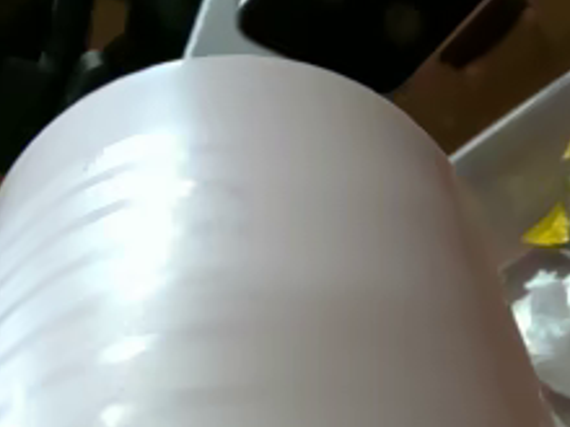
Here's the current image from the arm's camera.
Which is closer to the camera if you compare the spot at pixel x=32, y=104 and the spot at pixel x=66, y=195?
the spot at pixel x=66, y=195

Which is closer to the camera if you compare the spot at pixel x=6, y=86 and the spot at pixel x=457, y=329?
the spot at pixel x=457, y=329

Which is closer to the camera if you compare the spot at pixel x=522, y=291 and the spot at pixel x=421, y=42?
the spot at pixel x=421, y=42

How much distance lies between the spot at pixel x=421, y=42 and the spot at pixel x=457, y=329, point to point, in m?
0.118 m

